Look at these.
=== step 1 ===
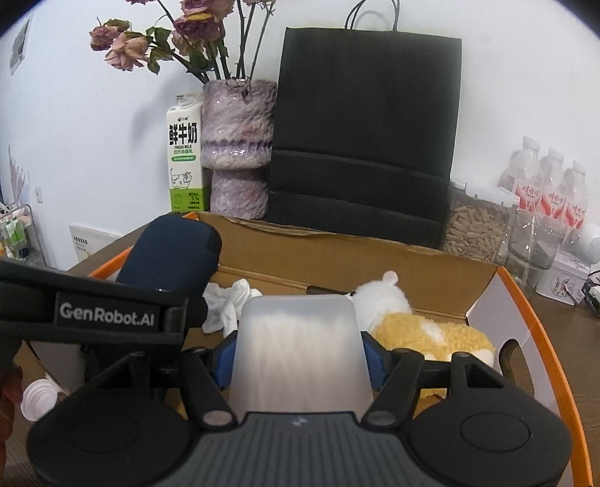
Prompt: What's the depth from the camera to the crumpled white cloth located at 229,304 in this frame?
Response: 22.7 cm or so.

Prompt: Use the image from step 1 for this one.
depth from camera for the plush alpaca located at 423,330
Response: Maybe 16.2 cm.

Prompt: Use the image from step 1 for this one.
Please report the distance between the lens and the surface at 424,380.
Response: I'd estimate 8.2 cm.

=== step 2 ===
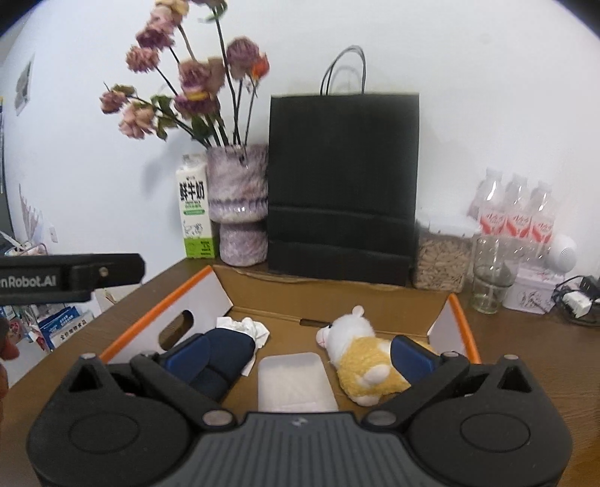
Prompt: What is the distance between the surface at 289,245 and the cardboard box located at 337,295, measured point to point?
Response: Somewhere around 18.2 cm.

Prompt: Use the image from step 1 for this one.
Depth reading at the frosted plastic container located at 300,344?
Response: I'd estimate 11.3 cm.

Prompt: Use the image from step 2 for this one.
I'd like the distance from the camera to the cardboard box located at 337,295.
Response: It's 35.0 cm away.

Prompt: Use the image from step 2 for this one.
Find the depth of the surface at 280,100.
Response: 41.0 cm from the camera.

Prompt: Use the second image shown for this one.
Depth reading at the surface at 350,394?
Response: 23.7 cm, roughly.

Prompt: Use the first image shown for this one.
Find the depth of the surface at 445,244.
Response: It's about 36.9 cm away.

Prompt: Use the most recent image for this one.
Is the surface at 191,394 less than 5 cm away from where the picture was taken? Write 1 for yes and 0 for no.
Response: 0

